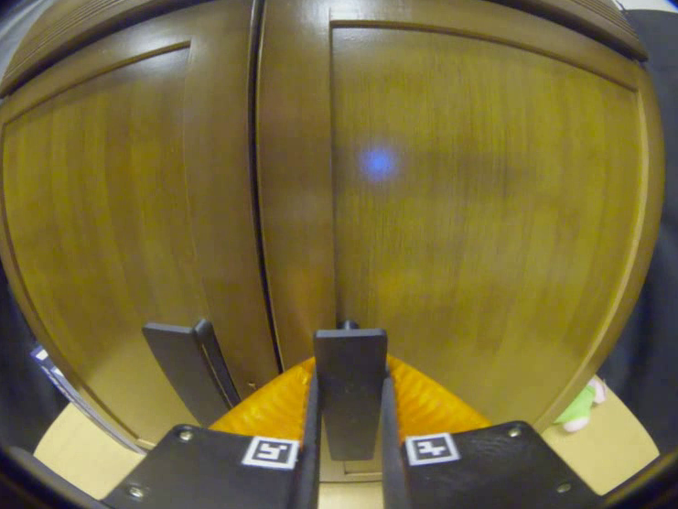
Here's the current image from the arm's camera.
How far back from the lens is the spot at pixel column 388, row 67? -> approximately 10.4 cm
Which one's further back, the spot at pixel column 367, row 253 or the spot at pixel column 326, row 373? -> the spot at pixel column 367, row 253
Give the depth of the spot at pixel column 186, row 224 relative to the camera. -> approximately 14.1 cm
What's the as-the-crow-flies distance from the spot at pixel column 532, row 126 to the spot at pixel column 186, row 224? -> approximately 19.1 cm
The spot at pixel column 428, row 200 from the spot at pixel column 388, row 67, distance? -> approximately 7.4 cm
is the spot at pixel column 428, row 200 further away than 30 cm from cam
Answer yes or no. -> no
How far away does the spot at pixel column 532, row 126 sit from the point where this was shot? -> approximately 11.3 cm
